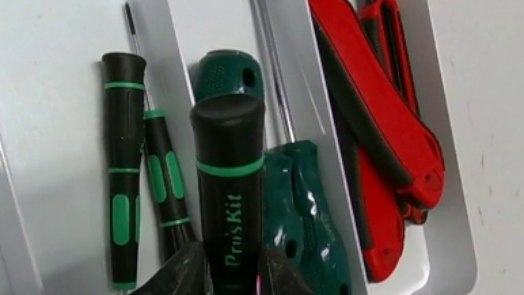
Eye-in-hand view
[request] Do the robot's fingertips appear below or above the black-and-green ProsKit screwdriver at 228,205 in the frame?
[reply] below
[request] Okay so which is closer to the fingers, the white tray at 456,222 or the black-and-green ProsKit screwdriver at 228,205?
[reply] the black-and-green ProsKit screwdriver
